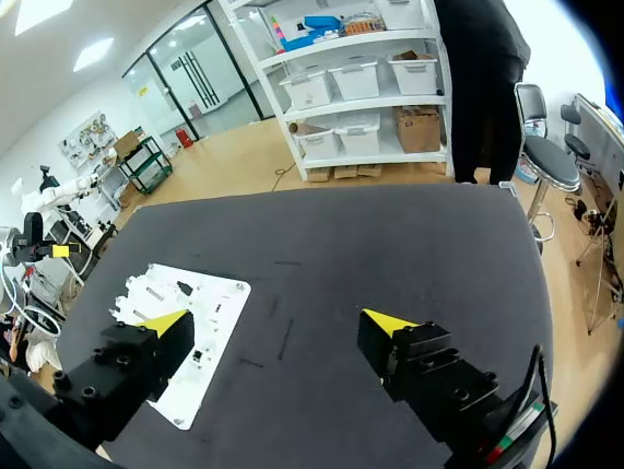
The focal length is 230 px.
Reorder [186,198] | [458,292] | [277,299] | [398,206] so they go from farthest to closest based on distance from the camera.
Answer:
[186,198] > [398,206] > [277,299] > [458,292]

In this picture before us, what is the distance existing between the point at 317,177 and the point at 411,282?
1.432 meters

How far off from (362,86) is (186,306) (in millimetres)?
1310

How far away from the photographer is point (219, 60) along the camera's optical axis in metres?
2.253

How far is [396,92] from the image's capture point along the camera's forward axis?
1.107 m

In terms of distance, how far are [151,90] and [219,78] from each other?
4.337ft

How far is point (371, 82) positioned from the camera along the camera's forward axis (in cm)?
104.9

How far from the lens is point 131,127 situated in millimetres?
2730

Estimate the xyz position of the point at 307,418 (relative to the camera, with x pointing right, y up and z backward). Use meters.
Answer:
(0.002, -0.208, -0.202)

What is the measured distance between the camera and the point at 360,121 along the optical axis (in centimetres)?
132.6

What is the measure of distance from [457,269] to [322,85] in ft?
4.075

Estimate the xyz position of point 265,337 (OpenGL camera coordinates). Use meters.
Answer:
(-0.061, -0.139, -0.287)

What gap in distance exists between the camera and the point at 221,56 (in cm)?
220.2

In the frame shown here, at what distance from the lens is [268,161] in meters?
2.052

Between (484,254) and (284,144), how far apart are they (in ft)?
7.200

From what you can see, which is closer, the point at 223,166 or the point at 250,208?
the point at 250,208

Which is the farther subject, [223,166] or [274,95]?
[223,166]

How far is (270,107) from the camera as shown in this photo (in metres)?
2.765

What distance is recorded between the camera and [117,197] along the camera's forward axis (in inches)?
104.44

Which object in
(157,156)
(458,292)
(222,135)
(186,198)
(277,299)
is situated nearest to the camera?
(458,292)

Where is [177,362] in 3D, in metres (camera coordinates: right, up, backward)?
(-0.056, -0.056, -0.076)

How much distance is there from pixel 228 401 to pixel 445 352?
0.934ft

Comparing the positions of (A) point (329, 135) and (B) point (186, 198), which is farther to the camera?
(B) point (186, 198)
